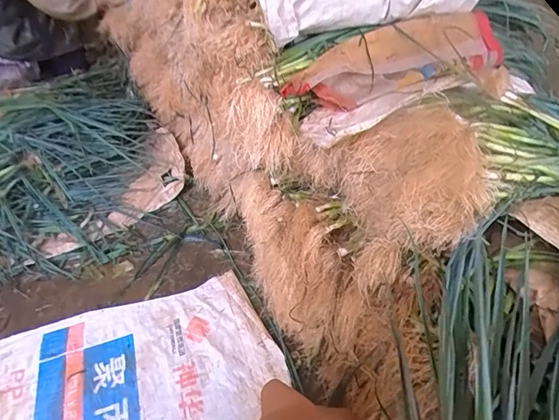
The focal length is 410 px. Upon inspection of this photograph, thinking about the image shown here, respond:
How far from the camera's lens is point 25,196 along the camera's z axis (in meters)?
1.22

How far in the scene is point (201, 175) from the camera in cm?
129.5

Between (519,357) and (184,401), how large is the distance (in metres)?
0.65

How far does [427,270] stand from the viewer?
2.156ft

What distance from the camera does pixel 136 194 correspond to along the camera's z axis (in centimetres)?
131.5

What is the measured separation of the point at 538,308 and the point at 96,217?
3.757 ft

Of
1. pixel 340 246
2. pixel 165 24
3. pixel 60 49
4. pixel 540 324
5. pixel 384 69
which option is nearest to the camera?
pixel 540 324

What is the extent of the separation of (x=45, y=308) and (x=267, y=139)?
733mm

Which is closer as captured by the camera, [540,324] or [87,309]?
[540,324]

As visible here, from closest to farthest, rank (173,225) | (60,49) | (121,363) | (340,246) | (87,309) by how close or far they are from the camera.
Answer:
(340,246), (121,363), (87,309), (173,225), (60,49)

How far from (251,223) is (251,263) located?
0.16 m

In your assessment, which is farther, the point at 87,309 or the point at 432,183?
the point at 87,309

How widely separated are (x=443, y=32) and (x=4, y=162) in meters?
1.25

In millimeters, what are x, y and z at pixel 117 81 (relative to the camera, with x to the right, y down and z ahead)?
(-703, -557, 1746)

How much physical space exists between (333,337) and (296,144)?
39.3 cm

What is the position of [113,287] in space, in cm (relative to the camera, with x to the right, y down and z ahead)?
(-45.1, 21.1, 110.6)

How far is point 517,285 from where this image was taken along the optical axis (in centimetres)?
57.8

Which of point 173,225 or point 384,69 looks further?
point 173,225

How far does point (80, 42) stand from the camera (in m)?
2.13

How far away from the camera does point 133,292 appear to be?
1097mm

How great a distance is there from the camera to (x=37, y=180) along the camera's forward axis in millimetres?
1241

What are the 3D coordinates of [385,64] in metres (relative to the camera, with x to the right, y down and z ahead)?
(0.223, -0.306, 0.852)

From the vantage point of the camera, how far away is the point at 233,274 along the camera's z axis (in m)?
1.09
